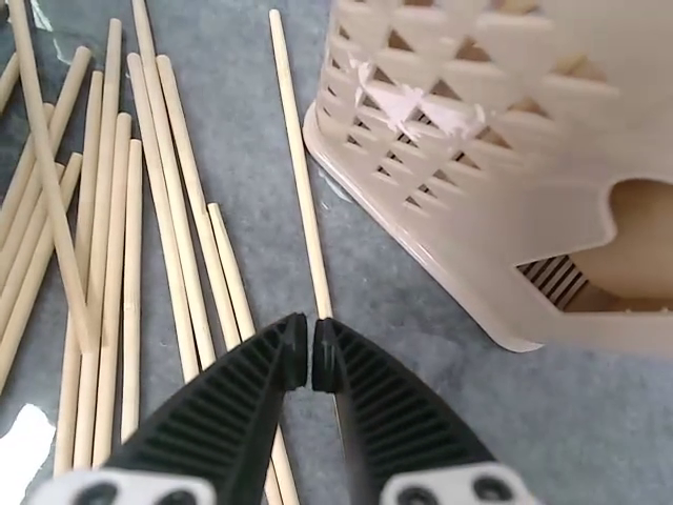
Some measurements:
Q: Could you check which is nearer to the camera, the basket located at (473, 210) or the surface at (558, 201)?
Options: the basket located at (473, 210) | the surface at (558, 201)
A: the surface at (558, 201)
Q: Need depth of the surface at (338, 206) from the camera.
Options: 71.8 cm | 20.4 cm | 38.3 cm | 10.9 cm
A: 20.4 cm
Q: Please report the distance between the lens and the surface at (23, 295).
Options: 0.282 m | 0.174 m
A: 0.174 m
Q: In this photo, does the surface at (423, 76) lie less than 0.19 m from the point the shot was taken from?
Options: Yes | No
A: Yes
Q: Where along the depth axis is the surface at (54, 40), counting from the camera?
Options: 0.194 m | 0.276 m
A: 0.194 m
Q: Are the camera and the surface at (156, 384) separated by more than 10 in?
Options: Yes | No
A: No
